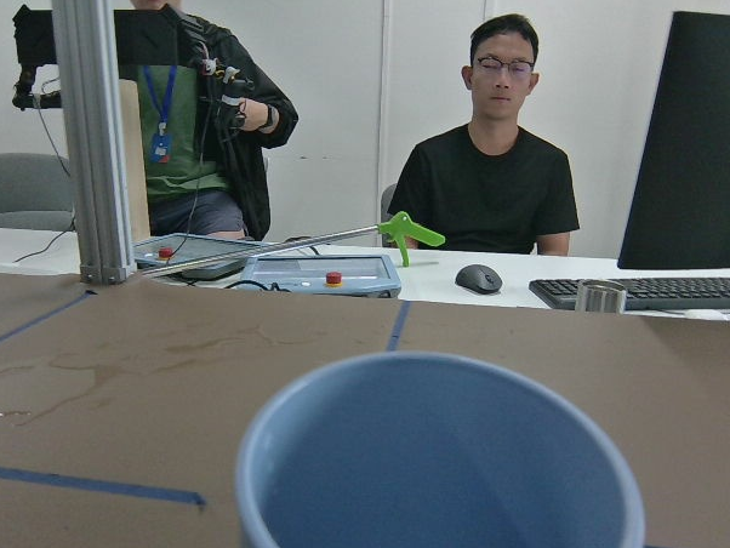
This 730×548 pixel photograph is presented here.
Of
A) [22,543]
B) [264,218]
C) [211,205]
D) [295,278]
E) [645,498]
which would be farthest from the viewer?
[264,218]

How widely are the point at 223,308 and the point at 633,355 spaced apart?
0.452 m

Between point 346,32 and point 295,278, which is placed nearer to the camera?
point 295,278

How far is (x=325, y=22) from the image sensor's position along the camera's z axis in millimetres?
2449

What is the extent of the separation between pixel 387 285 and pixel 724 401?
1.968 feet

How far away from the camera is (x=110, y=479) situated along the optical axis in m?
0.357

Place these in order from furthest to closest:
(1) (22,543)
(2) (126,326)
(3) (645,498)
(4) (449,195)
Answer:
(4) (449,195) > (2) (126,326) > (3) (645,498) > (1) (22,543)

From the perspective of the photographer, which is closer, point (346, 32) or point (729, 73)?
point (729, 73)

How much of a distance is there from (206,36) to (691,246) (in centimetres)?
143.9

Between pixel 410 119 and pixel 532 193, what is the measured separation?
1.125 metres

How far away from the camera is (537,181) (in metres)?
1.505

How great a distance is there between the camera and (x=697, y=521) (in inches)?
12.91

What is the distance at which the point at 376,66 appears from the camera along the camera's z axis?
2.462m

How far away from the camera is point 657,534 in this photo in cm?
31.8

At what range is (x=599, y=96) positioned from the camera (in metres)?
2.368

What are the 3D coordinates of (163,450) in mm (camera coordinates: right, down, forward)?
(-140, 123, 389)

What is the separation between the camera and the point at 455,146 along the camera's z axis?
1.553 meters

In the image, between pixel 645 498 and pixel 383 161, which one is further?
pixel 383 161

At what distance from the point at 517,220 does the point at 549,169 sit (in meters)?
0.162

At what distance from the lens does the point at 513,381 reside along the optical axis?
0.170 meters

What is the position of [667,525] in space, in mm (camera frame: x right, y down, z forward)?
(176, 146, 324)

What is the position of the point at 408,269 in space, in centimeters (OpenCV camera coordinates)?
(9.3, -0.9, 121.5)

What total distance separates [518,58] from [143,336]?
3.883 ft
